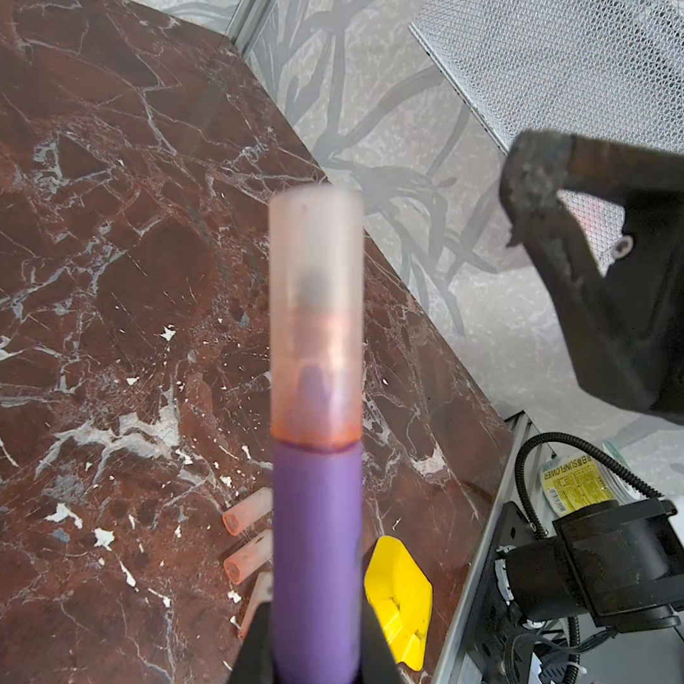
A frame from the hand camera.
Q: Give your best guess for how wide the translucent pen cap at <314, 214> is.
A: 1.4 centimeters
